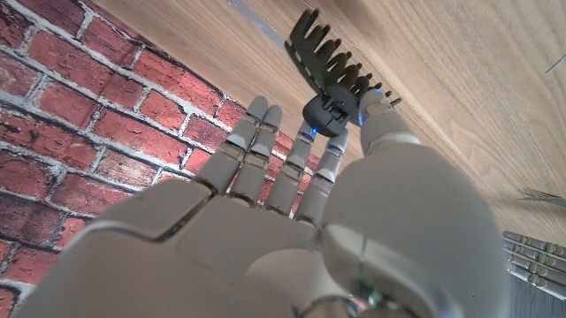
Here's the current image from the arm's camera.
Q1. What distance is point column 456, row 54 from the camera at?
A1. 19.5 cm.

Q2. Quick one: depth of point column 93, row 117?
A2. 40.4 cm from the camera.

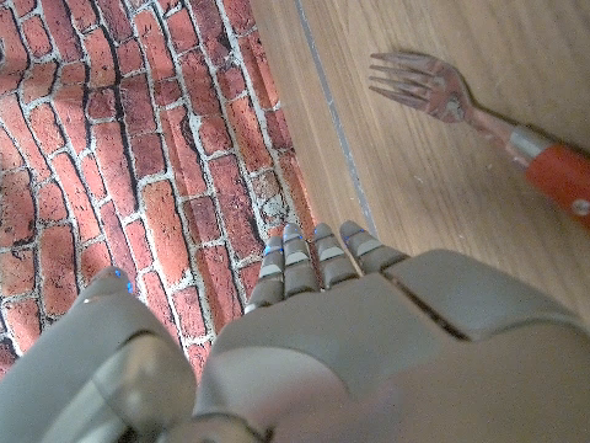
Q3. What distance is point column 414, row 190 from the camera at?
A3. 20.6 cm.

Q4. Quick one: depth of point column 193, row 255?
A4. 48.4 cm from the camera.

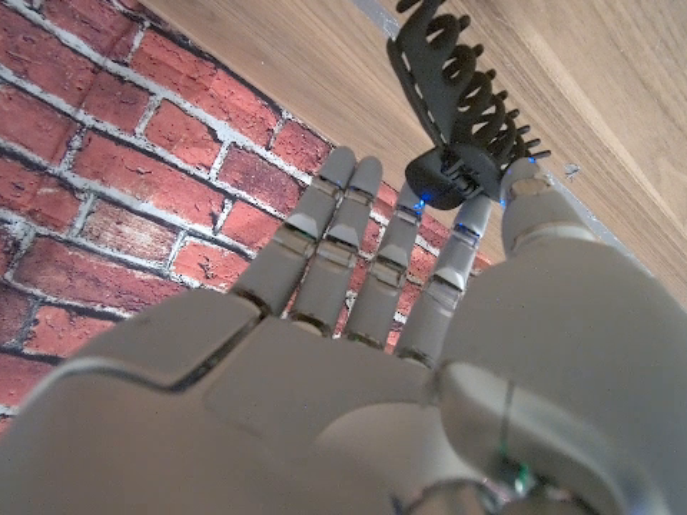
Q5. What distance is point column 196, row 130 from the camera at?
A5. 47.7 cm.

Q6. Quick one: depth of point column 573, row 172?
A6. 30.0 cm from the camera.

